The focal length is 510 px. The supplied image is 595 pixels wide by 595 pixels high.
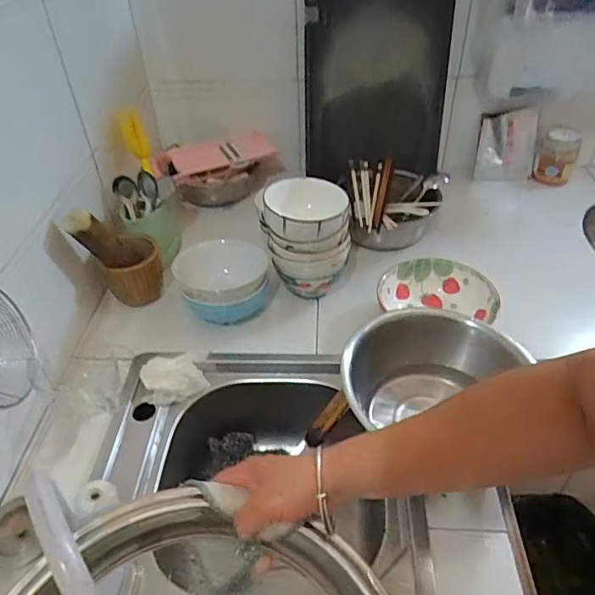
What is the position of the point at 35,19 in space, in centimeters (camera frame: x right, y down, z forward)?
(-37.0, -39.2, 72.1)

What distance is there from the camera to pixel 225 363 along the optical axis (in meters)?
0.747

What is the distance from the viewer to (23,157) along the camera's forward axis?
0.874 meters

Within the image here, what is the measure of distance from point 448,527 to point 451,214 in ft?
2.169

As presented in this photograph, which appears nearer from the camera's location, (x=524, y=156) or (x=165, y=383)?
(x=165, y=383)

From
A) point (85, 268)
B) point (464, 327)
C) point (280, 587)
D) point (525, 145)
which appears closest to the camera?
point (280, 587)

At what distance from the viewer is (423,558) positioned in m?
0.542

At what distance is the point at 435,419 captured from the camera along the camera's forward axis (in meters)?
0.417

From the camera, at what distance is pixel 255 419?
2.582 ft

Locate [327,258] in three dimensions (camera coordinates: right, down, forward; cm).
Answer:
(4.5, -5.8, 76.4)

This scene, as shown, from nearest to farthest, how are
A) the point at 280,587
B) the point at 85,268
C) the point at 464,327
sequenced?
1. the point at 280,587
2. the point at 464,327
3. the point at 85,268

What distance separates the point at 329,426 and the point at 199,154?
70.5cm

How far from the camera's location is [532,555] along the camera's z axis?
1062 mm

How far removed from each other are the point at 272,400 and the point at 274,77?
69.8 cm

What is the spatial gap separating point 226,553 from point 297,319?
0.451 m

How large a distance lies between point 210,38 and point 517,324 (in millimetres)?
902

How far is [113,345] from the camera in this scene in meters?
0.774

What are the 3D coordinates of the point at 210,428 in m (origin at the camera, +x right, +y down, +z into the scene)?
(-0.135, 0.204, 0.795)

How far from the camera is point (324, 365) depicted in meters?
0.736

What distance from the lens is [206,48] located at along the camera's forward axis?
1102 mm

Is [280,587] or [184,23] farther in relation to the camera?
[184,23]

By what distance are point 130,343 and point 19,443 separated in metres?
0.218
